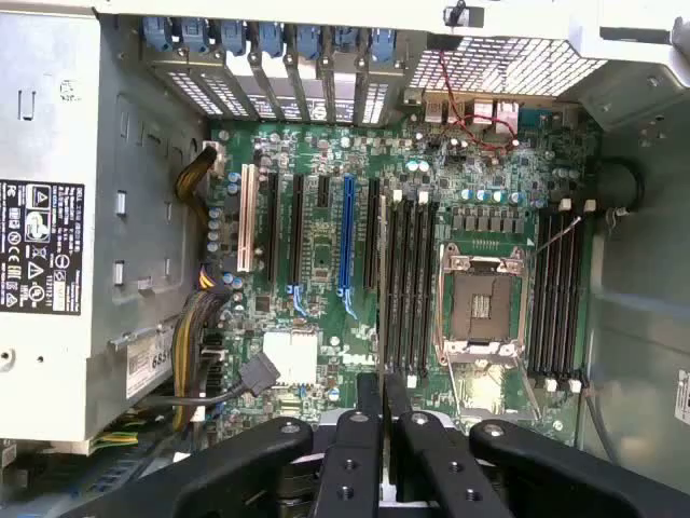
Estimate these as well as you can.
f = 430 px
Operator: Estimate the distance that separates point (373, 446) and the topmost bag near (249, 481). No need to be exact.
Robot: I'd need a view that shows the topmost bag, and this one doesn't.
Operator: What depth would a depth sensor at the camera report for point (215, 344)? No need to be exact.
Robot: 14 inches
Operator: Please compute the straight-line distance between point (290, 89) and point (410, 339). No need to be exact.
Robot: 8 inches
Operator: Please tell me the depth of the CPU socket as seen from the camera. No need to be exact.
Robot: 14 inches
